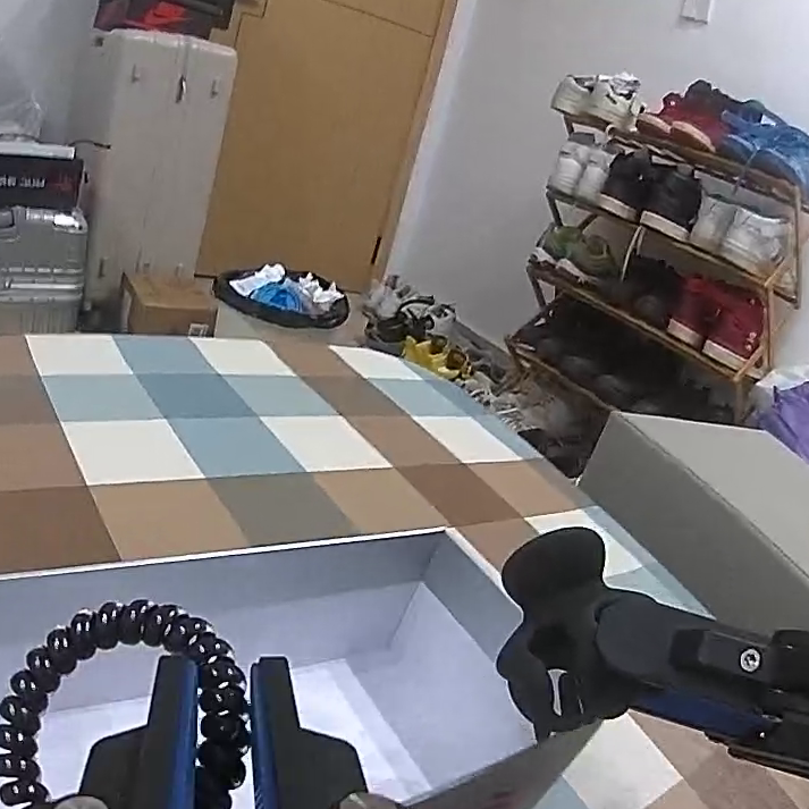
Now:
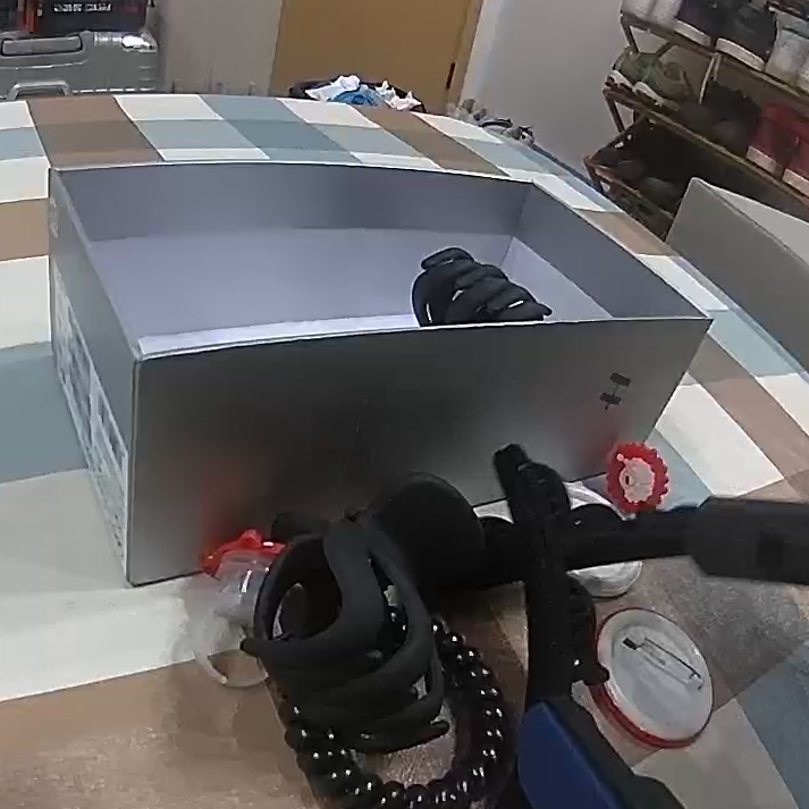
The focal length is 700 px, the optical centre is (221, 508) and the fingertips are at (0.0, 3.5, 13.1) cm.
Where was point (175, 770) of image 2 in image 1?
out of view
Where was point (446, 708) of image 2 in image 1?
out of view
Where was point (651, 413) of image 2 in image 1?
[534, 798]
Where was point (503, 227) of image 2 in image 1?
[410, 573]
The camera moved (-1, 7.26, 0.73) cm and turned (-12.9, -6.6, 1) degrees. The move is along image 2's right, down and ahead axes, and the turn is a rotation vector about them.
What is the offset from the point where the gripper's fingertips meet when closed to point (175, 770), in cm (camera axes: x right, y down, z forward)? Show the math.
Match in image 1: out of view, so can't triangulate
Depth ~ 13.0 cm
Right of the camera ~ -0.9 cm
Down from the camera ~ 5.1 cm
Offset = (right, down, depth) - fingertips = (-0.9, 5.1, 13.0) - (0.0, 3.5, 13.1) = (-0.9, 1.6, -0.1) cm
Between the fingers? maybe
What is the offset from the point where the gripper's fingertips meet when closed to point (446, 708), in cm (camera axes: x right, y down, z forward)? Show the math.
Match in image 1: out of view, so can't triangulate
Depth ~ 14.5 cm
Right of the camera ~ 5.0 cm
Down from the camera ~ 4.4 cm
Offset = (right, down, depth) - fingertips = (5.0, 4.4, 14.5) - (0.0, 3.5, 13.1) = (5.0, 0.9, 1.4) cm
Between the fingers? no
